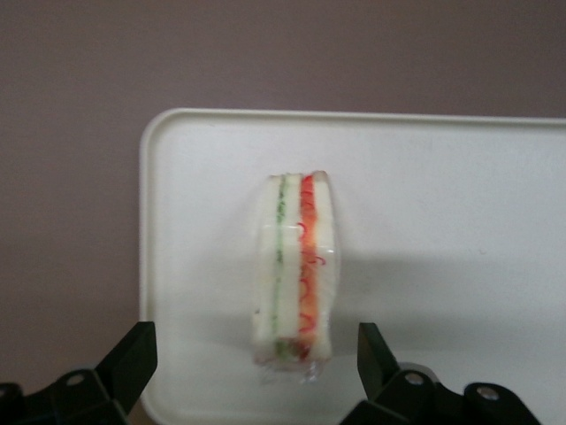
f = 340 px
Input: Under 38 mm from my fingertips to the sandwich? (yes/no)
Output: no
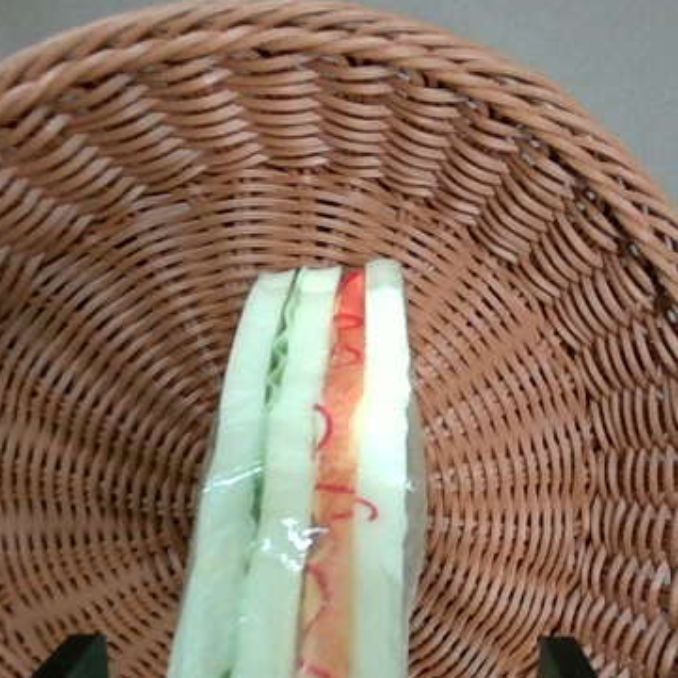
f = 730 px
Input: Under 10 mm from my fingertips to the sandwich located at 311,552? (yes/no)
Output: no
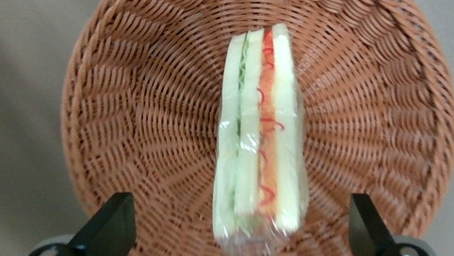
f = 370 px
Input: Under 40 mm from my fingertips to the sandwich? (yes/no)
Output: no
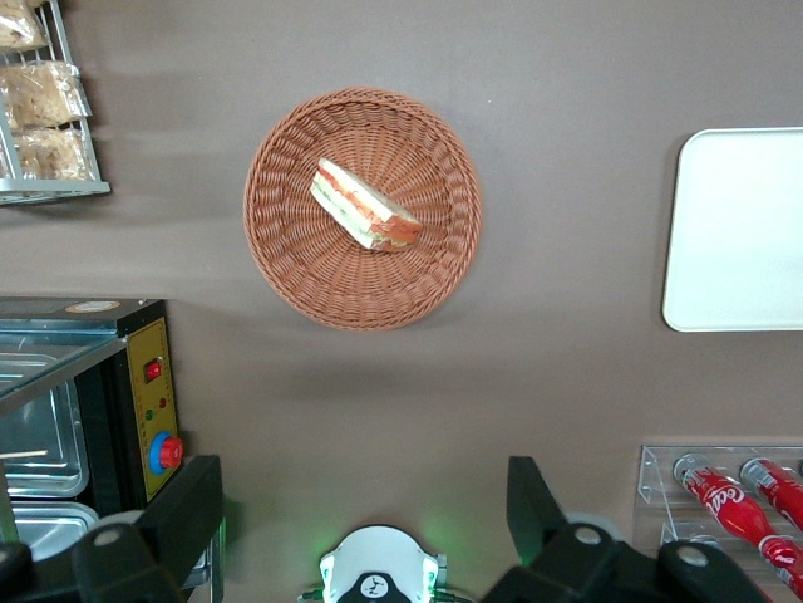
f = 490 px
Input: Under 770 mm from my fingertips to the sandwich? (yes/no)
Output: yes
